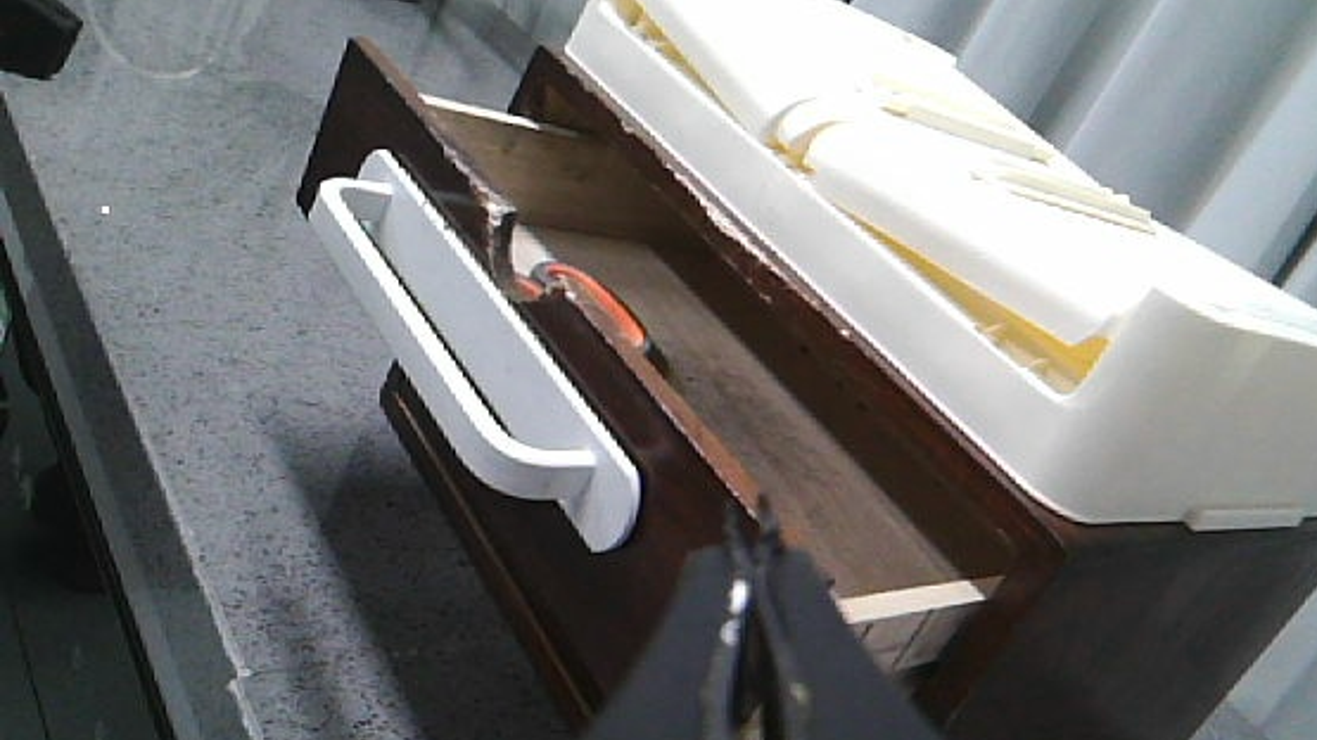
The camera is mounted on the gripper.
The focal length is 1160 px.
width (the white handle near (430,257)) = 0.040 m
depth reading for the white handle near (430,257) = 0.403 m
